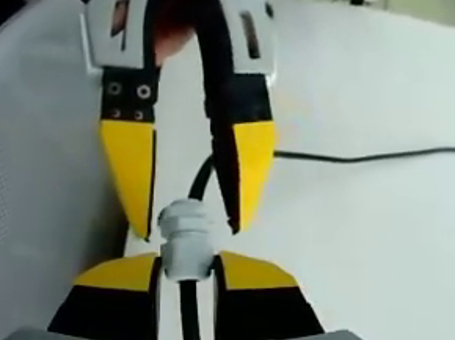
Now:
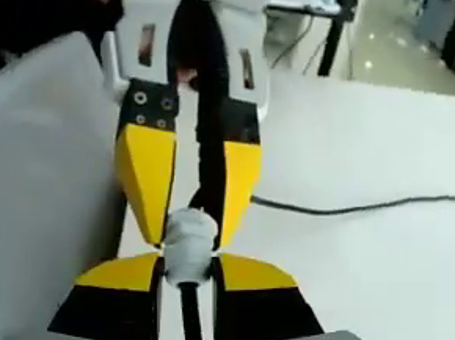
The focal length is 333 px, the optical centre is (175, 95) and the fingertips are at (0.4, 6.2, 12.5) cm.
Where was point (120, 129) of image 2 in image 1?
[100, 116]
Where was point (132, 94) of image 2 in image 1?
[106, 84]
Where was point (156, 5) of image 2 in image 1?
out of view
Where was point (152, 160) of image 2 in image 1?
[131, 157]
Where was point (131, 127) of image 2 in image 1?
[105, 122]
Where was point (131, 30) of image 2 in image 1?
[102, 7]
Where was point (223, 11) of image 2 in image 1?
out of view
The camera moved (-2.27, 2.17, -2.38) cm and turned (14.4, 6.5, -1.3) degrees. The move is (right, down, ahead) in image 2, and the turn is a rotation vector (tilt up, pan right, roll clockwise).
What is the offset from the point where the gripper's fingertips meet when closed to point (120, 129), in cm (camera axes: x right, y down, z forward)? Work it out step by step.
Same point in image 1: (100, 116)
Lens distortion: small
Without the rotation = (100, 116) rotated by (-14.4, -6.5, 1.3) degrees = (53, 203)
Shift in y = 203 - 129 = 74 px
Pixels from centre = 203 - 95 = 108 px
Depth = (focal length * move down - pixels from centre * move ahead) / shift = (333 * 2.17 - 108 * (-2.38)) / 74 = (722.61 - (-257.04)) / 74 = 979.65 / 74 = 13.2 cm
Right of the camera = (x - centre x) * depth / focal length = (120 - 175) * 13.2 / 333 = -2.2 cm
Down from the camera = (y - centre y) * depth / focal length = (129 - 95) * 13.2 / 333 = 1.3 cm
From the fingertips = (right, down, depth) - fingertips = (-2.2, 1.3, 13.2) - (0.4, 6.2, 12.5) = (-2.6, -4.9, 0.7) cm
If I closed now, would that point be between the fingertips? no
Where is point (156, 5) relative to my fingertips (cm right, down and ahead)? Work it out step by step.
Same point in image 1: out of view, so can't triangulate
Depth: about 15.7 cm
Right of the camera: about -0.9 cm
Down from the camera: about -4.4 cm
From the fingertips = (right, down, depth) - fingertips = (-0.9, -4.4, 15.7) - (0.4, 6.2, 12.5) = (-1.3, -10.6, 3.2) cm
If I closed now, would that point be between the fingertips? no
